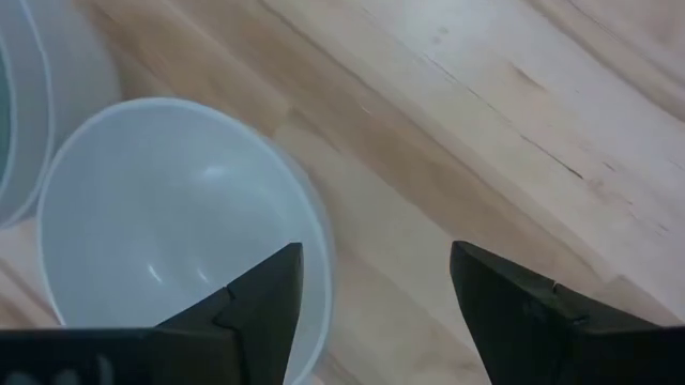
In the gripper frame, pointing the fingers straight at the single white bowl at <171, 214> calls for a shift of 0.116 m left and 0.030 m down.
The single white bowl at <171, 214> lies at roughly 0.212 m from the camera.
